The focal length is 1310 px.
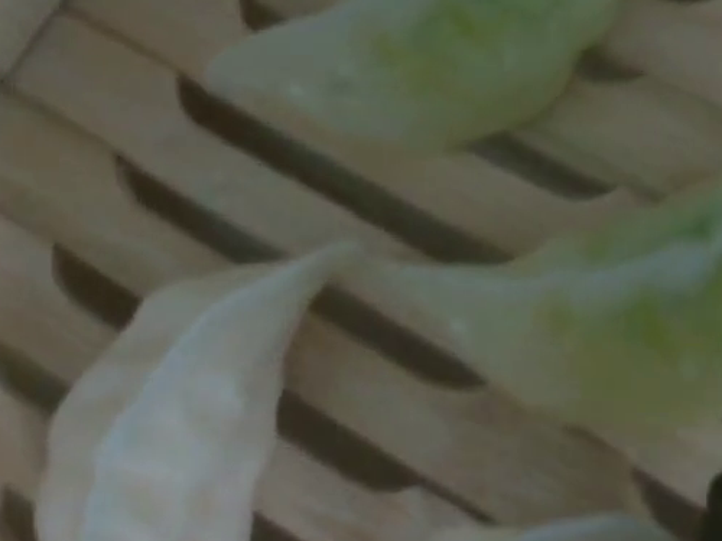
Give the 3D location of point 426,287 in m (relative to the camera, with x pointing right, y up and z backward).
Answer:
(0.007, -0.002, -0.147)

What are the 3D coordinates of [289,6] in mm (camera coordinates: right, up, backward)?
(-9, 34, -167)

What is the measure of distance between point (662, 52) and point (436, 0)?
0.096ft

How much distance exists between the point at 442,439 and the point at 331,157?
37 mm

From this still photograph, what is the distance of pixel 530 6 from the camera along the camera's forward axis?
15.2 centimetres

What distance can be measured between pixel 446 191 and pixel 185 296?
35 millimetres

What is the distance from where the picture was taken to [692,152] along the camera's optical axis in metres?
0.157

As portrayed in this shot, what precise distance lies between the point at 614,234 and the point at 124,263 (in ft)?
0.197

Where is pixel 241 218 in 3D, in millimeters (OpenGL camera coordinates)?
(-15, 7, -163)

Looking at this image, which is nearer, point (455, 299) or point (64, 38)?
point (455, 299)

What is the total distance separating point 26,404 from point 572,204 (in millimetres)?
71

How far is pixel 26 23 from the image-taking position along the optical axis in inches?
6.49

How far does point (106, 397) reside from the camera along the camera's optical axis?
0.461ft

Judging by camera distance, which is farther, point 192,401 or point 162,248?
point 162,248

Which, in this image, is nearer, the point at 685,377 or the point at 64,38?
the point at 685,377

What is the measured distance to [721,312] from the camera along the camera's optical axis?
142 millimetres

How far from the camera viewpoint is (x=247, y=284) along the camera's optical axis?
14.7 centimetres

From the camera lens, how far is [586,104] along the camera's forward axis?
16.0cm

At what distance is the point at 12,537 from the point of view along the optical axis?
6.26 inches

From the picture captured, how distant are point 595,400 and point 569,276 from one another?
0.014 m

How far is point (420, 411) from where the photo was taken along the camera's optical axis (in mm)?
155
